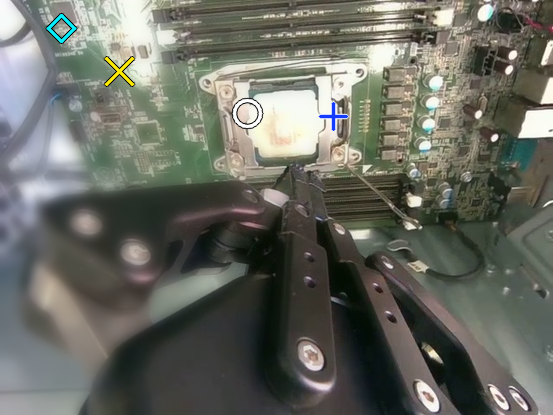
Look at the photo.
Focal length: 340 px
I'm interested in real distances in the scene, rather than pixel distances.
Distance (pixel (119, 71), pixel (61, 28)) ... 37 mm
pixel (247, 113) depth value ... 215 mm
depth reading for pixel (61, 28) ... 196 mm
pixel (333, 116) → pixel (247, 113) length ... 54 mm
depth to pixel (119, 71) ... 208 mm
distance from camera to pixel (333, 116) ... 216 mm
